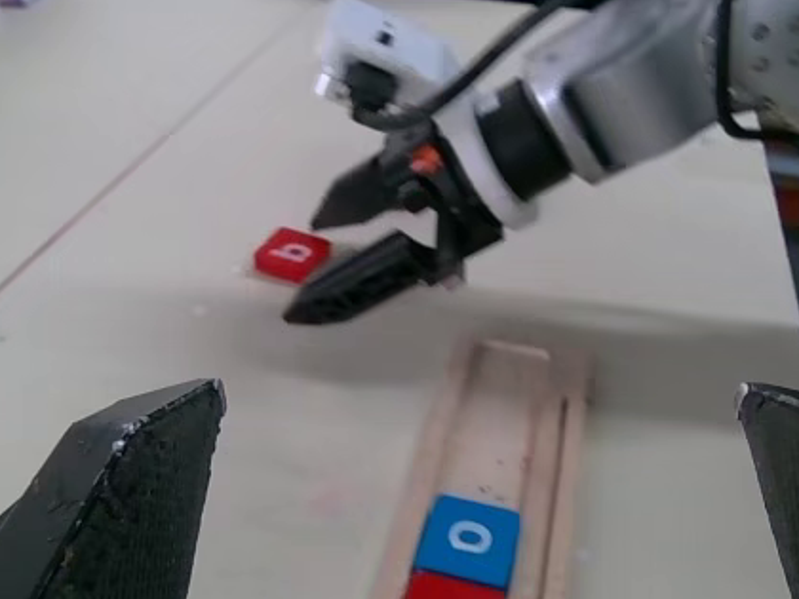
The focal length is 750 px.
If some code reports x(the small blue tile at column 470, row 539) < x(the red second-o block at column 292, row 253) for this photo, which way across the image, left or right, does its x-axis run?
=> left
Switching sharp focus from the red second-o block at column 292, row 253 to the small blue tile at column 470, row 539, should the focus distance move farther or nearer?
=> nearer
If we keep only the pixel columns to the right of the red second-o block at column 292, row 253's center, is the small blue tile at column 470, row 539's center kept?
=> yes
